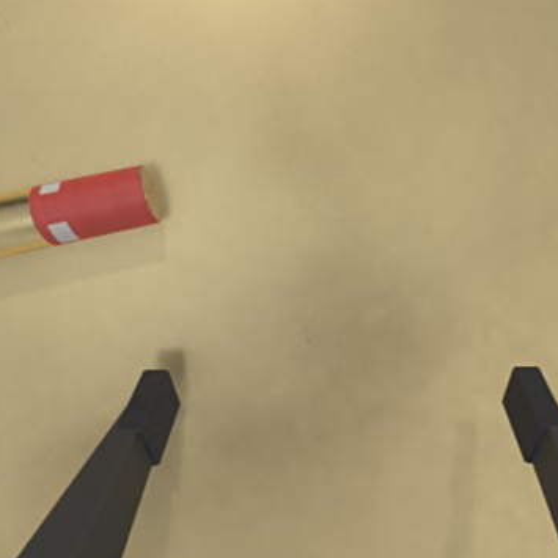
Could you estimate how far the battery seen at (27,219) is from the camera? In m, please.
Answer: The camera sees the battery seen at (27,219) at a depth of 0.10 metres.
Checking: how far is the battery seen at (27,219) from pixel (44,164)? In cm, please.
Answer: The straight-line distance between the battery seen at (27,219) and pixel (44,164) is 2 centimetres.
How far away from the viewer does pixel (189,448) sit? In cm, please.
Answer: Seen from the camera, pixel (189,448) lies at a depth of 13 centimetres.
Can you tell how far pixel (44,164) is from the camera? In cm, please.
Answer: From where the picture was taken, pixel (44,164) is about 11 centimetres away.
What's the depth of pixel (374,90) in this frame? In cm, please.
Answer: The estimated depth of pixel (374,90) from the camera is 11 centimetres.
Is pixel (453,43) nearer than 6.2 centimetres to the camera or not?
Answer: No
